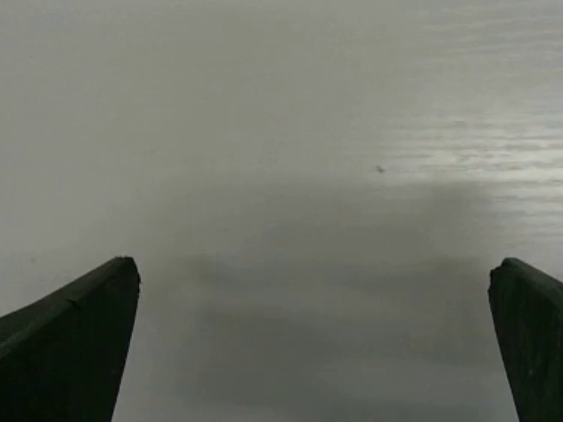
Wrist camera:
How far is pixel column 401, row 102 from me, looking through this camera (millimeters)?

The camera is 186mm from pixel column 401, row 102.

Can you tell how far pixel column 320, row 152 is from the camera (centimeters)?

It's 19.3cm away.

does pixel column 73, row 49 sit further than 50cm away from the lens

No

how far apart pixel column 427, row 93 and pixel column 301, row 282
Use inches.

About 2.9in, straight-line.

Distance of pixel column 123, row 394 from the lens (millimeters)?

It's about 211mm away.

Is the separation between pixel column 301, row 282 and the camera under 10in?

Yes

